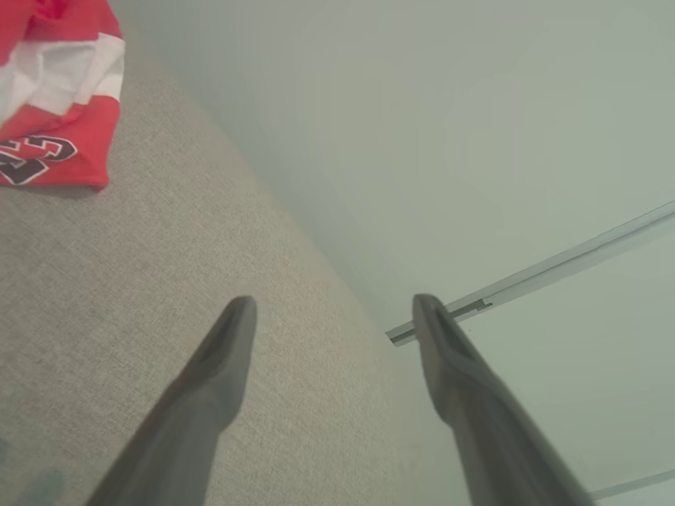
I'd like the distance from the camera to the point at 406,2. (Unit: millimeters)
It's 587 millimeters away.
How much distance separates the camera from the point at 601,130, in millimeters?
I'd say 679 millimeters.
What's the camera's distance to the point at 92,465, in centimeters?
I'd say 14.8 centimeters.
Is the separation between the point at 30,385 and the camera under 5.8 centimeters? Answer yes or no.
no
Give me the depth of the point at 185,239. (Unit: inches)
The camera is 10.0 inches from the point at 185,239.
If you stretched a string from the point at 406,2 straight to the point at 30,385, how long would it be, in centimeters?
About 64.3 centimeters apart.
